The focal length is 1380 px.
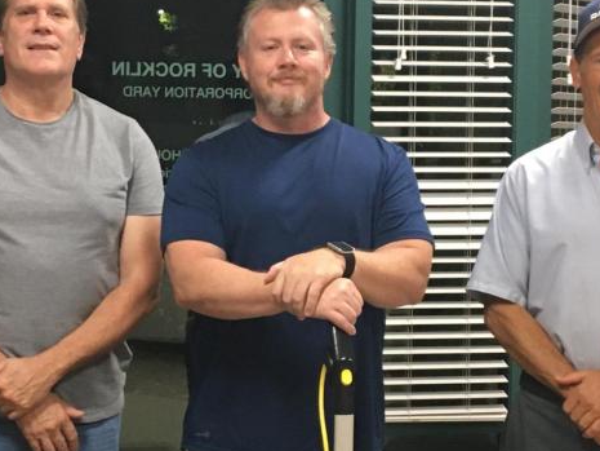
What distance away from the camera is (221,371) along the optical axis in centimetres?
265

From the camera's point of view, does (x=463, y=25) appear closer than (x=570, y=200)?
No

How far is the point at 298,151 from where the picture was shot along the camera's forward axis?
266 cm

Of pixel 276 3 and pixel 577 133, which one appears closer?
pixel 276 3

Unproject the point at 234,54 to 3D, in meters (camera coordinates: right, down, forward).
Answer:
(-0.20, -0.51, 4.11)

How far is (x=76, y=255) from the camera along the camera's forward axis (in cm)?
288

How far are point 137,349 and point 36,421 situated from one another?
1285mm

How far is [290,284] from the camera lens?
234cm

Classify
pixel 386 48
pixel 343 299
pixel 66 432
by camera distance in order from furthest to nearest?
pixel 386 48 → pixel 66 432 → pixel 343 299

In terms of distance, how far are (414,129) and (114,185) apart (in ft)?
4.70

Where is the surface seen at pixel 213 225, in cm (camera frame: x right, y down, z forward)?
(-16, 0, 261)

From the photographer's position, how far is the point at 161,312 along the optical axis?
13.5ft

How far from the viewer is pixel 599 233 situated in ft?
10.1

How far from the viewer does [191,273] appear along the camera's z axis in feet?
8.35

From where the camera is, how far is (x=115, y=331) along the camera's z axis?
2.89 meters

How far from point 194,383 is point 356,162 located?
0.54 metres

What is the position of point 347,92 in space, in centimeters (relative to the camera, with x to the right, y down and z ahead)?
(14, -40, 415)

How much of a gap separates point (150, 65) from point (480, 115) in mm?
1007

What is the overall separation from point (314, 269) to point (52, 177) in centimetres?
77

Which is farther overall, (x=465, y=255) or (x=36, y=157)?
(x=465, y=255)

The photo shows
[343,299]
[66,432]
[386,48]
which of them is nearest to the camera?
[343,299]

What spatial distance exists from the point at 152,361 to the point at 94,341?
4.15ft

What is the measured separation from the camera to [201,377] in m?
2.68
